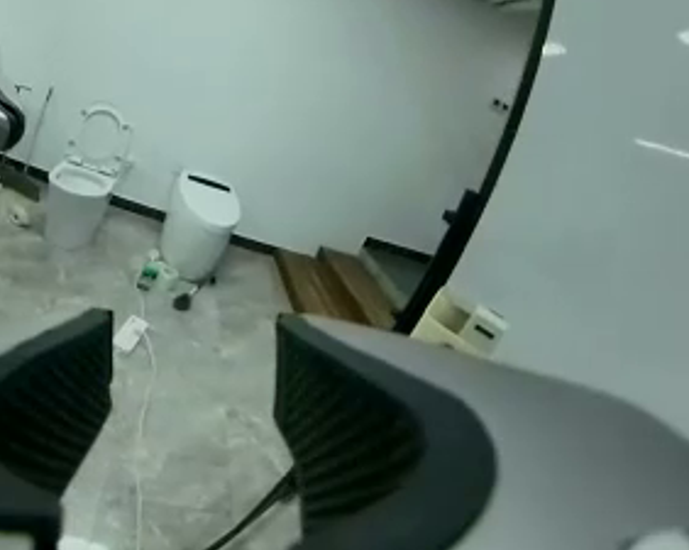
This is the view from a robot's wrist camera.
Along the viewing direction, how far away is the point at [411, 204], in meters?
3.26

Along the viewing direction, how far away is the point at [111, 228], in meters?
2.10

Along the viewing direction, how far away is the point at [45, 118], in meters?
1.79

